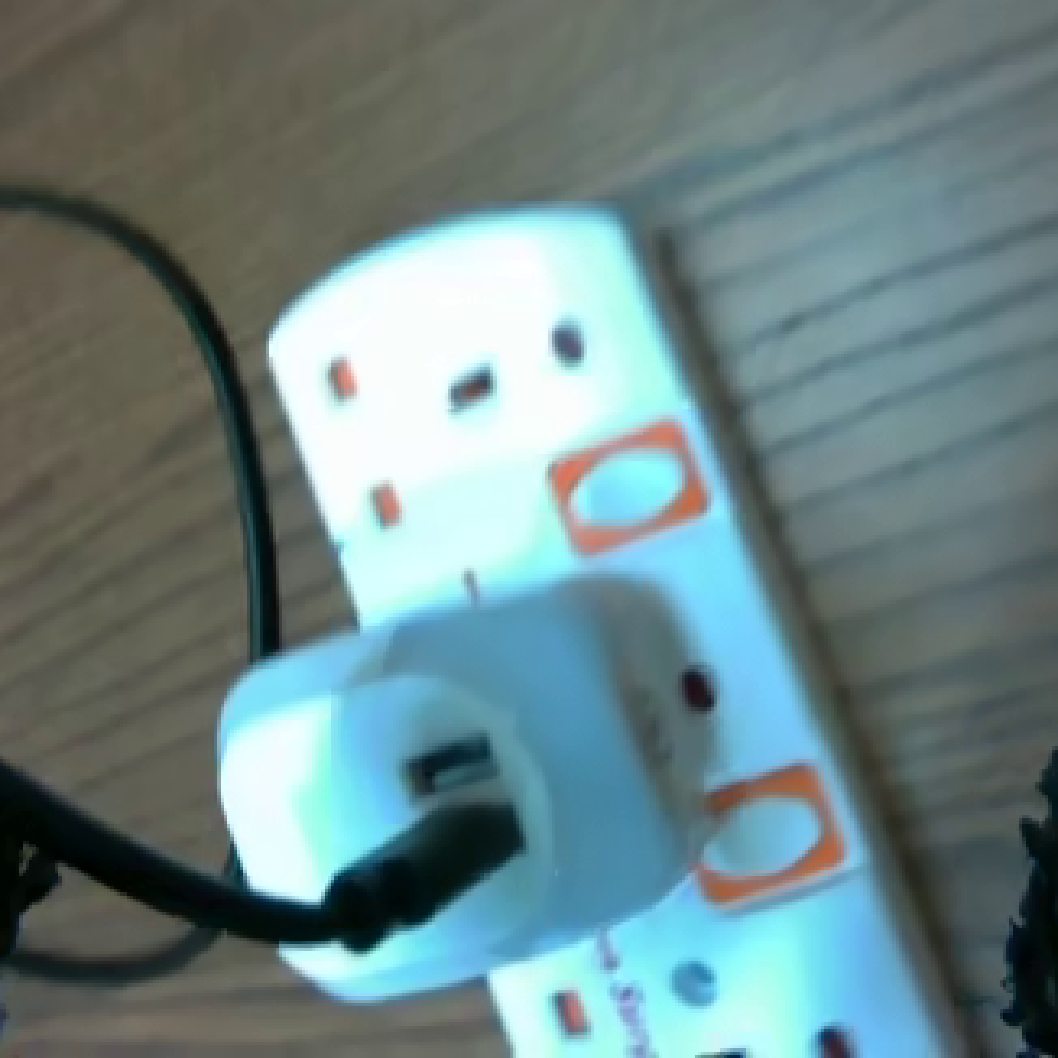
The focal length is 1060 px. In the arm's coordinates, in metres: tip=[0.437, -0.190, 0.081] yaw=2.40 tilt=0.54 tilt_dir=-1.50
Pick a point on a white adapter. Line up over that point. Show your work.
White adapter: pixel (507, 702)
Spot straight below the gripper: (654, 730)
Gap right in the picture: about -0.017 m
Gap up in the picture: about 0.004 m
Picture right, in the arm's axes = (cos(yaw), sin(yaw)) = (cos(2.40), sin(2.40)) = (-0.737, 0.675)
Picture up, in the arm's axes = (-sin(yaw), cos(yaw)) = (-0.675, -0.737)
Move = gap right * picture right + gap up * picture up = -0.017 * (-0.737, 0.675) + 0.004 * (-0.675, -0.737) = (0.010, -0.014) m
Target = tip + move = (0.437, -0.190) + (0.010, -0.014) = (0.447, -0.204) m
Distance to move = sqrt(0.010^2 + (-0.014)^2) = 0.017 m
Lined up before the move (within 0.02 m)? 0.017 < 0.02, so yes
